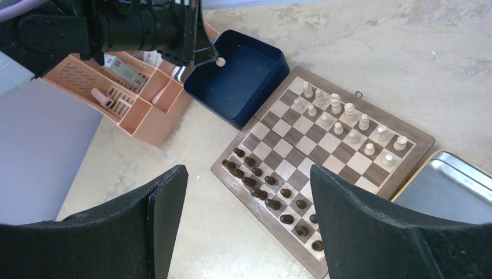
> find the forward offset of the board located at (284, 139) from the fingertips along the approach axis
Looks like 0.230 m.
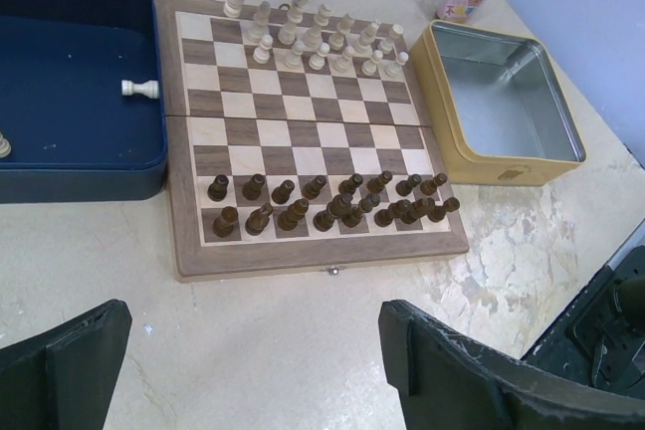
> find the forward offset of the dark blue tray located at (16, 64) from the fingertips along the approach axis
Looks like 0.280 m.
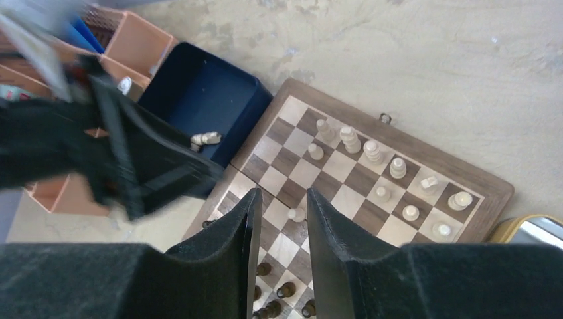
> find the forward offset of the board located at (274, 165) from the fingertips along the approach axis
Looks like 0.147 m.
